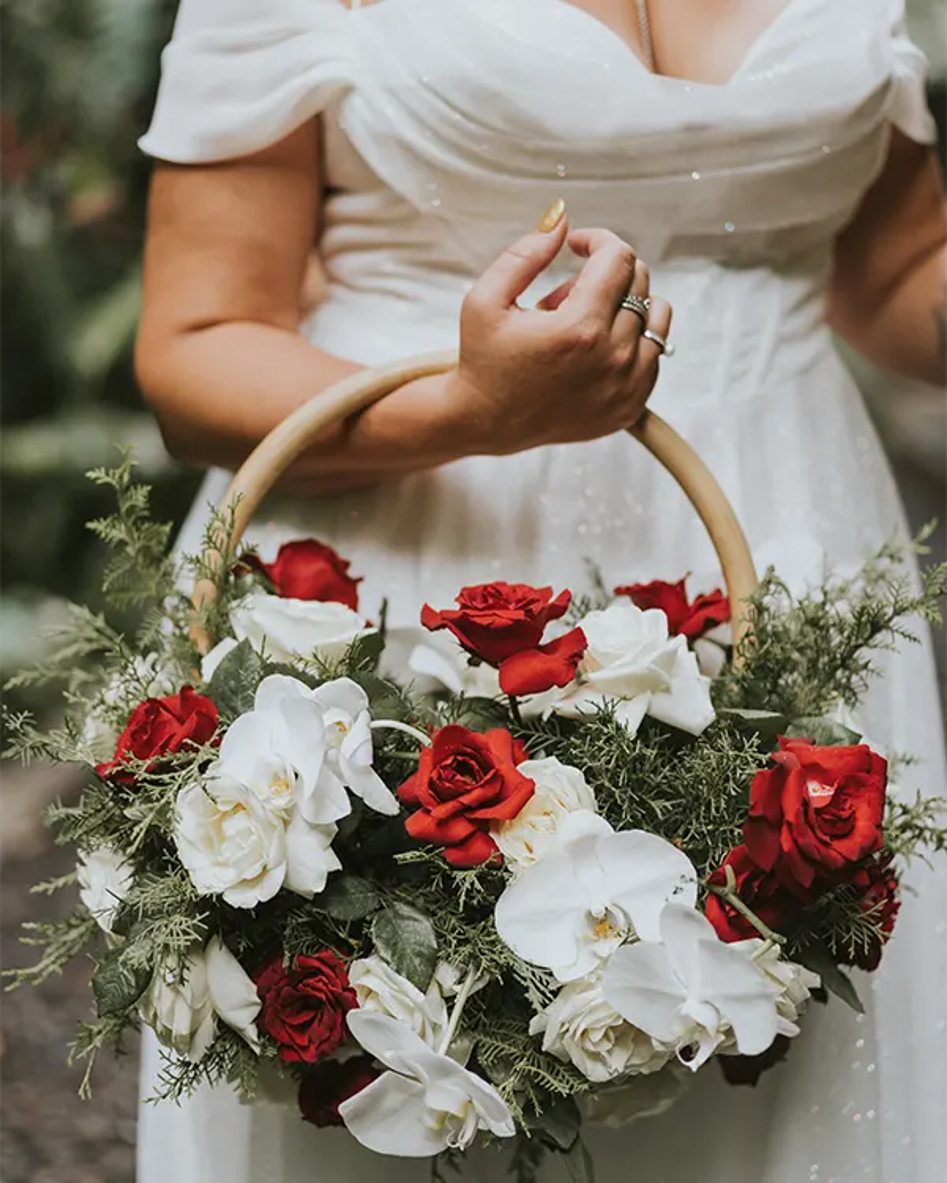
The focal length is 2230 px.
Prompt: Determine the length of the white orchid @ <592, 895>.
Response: 9.5 cm.

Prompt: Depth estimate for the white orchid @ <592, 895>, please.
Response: 107.5 cm.

